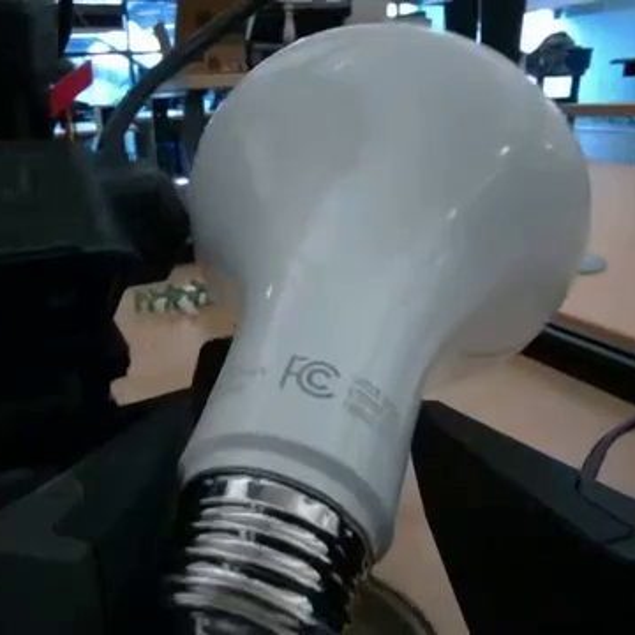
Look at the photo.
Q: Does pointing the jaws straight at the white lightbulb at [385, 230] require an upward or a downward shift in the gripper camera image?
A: up
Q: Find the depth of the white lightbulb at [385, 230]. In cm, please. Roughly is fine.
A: 10 cm
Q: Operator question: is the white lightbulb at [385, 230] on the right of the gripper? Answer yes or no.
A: yes
